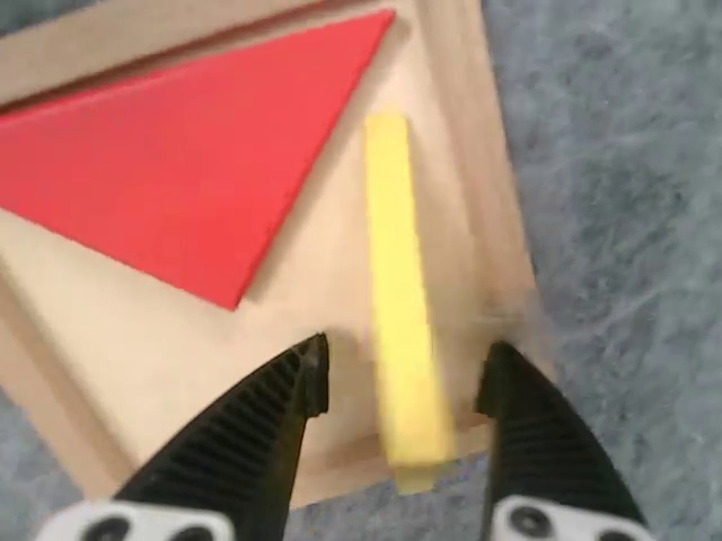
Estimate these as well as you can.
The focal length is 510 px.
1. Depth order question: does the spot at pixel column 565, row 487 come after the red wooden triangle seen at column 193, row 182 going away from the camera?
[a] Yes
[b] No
b
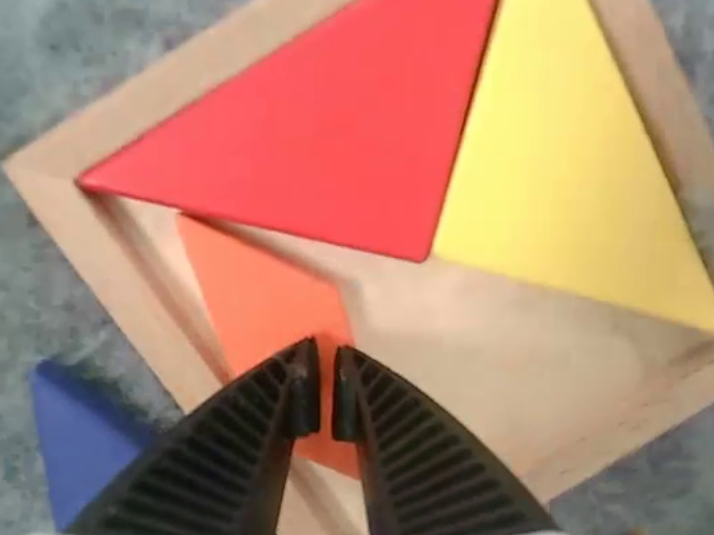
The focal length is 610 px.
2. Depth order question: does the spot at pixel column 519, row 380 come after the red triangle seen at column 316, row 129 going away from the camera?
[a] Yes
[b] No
a
